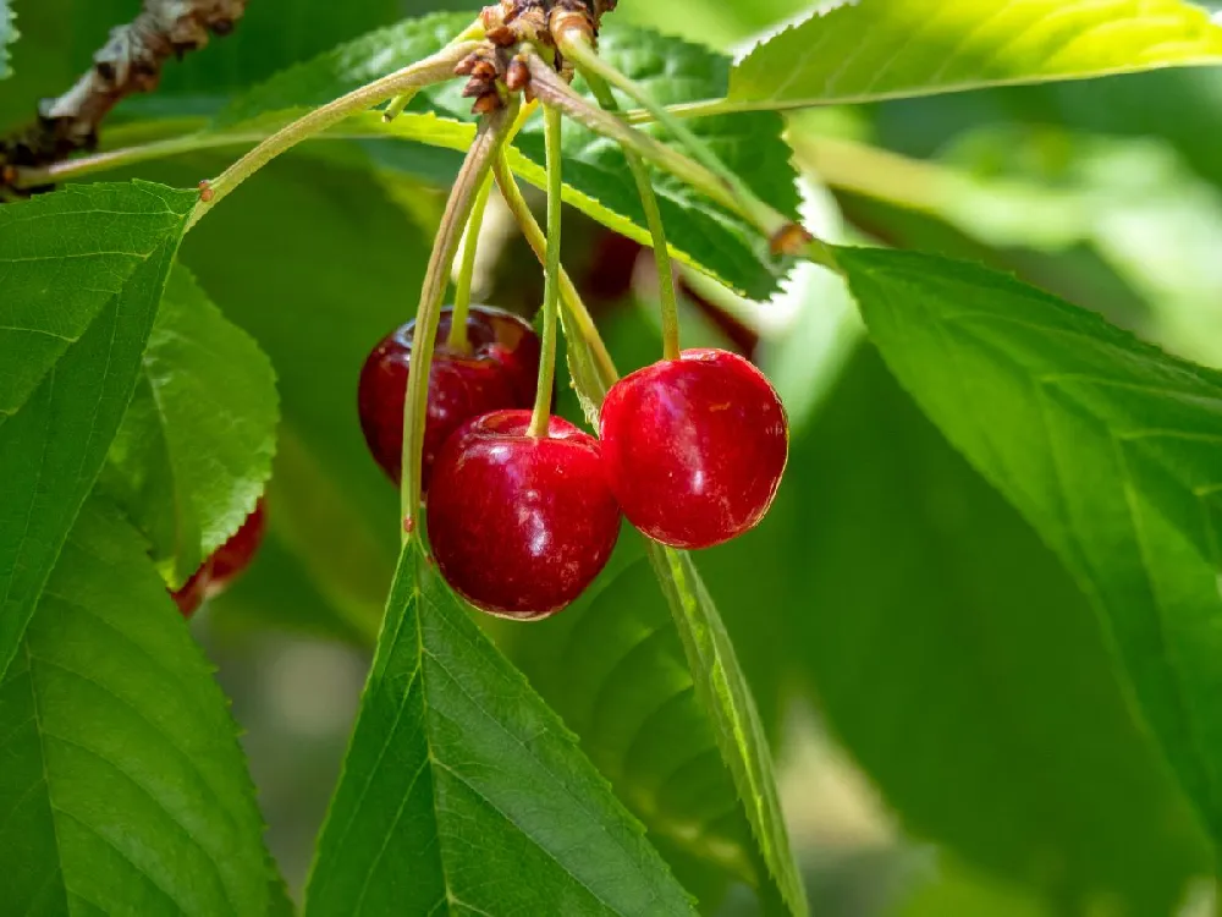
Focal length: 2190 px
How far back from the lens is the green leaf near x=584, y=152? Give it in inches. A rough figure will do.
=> ~10 inches
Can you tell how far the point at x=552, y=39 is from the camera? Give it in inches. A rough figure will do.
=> ~9 inches
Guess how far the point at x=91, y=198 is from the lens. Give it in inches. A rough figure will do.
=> ~8 inches
